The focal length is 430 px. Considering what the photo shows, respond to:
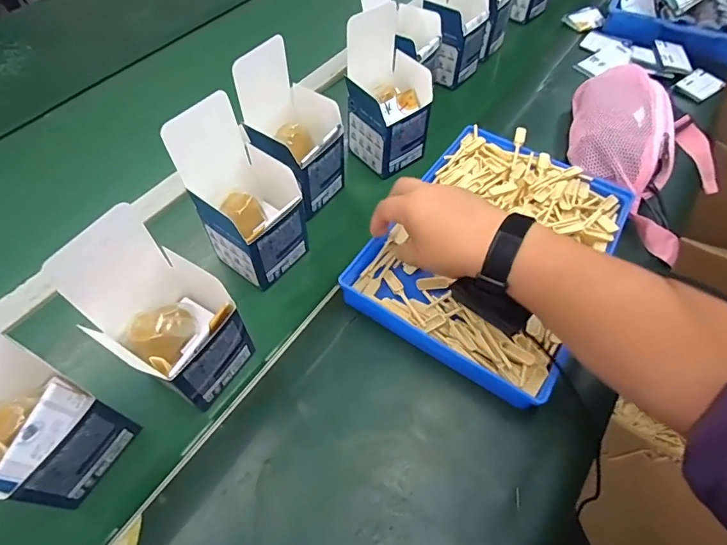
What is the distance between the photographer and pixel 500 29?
76.4 cm

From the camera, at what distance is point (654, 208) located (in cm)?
54.4

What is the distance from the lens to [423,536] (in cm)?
36.7

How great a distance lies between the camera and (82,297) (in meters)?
0.334

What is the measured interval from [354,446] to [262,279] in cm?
20.7

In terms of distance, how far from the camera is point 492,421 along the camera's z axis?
41.4cm

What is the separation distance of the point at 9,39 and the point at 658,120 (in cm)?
104.9

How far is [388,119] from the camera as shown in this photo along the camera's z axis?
21.94 inches

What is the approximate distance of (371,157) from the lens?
59.4 centimetres

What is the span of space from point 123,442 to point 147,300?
130mm

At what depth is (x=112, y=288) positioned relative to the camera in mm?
358

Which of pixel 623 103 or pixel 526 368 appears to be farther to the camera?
pixel 623 103

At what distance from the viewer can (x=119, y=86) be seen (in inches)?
34.87

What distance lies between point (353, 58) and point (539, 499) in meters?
0.517

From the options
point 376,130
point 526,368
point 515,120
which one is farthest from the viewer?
point 515,120

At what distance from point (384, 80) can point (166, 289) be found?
0.386 m

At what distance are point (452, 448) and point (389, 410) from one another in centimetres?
6.8

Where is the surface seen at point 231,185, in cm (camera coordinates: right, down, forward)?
(-14.6, -9.6, 47.7)

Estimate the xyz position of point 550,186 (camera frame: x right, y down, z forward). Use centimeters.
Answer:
(22.7, -10.5, 52.4)

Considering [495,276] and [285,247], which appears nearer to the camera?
[495,276]

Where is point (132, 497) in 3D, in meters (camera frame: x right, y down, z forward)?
(-0.222, 0.217, 0.413)

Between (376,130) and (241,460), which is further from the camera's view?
(376,130)

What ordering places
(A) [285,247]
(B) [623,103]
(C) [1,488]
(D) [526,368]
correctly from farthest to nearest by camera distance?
(B) [623,103]
(A) [285,247]
(D) [526,368]
(C) [1,488]
